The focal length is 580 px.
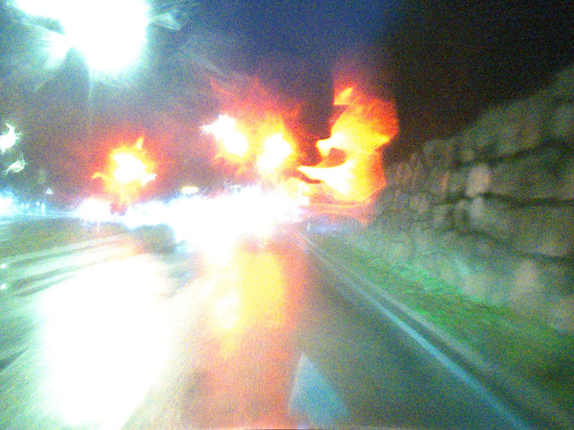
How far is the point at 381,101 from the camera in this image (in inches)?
1085

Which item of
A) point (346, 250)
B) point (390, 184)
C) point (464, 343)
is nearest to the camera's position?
point (464, 343)

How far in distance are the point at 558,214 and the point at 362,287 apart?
5728 millimetres

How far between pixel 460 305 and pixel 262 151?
3838 centimetres

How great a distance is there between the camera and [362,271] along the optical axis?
45.8ft

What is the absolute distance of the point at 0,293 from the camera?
9692mm

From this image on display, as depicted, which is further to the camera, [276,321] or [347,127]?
[347,127]

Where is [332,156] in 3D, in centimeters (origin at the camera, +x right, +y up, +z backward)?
(358, 450, -4624)

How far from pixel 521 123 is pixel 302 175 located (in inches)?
1510

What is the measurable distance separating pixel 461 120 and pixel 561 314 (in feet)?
65.6

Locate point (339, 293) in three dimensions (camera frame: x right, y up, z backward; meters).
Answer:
(1.00, -1.43, -11.13)

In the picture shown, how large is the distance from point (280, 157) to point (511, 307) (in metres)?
39.3

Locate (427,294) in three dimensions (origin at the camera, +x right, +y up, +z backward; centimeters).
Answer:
(237, -128, -983)

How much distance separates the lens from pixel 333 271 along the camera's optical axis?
15.3 m

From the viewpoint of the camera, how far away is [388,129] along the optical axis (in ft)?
98.3

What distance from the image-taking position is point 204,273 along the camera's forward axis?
13.7 meters

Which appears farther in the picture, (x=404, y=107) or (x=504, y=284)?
(x=404, y=107)

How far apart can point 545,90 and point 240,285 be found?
22.0 feet

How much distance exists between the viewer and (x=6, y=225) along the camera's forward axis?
75938 mm

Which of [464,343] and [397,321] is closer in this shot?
[464,343]

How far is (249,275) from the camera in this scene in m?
13.6

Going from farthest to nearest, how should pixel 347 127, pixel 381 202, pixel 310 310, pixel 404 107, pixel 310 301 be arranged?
pixel 347 127 > pixel 404 107 > pixel 381 202 > pixel 310 301 > pixel 310 310

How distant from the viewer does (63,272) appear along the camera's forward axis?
41.1 feet
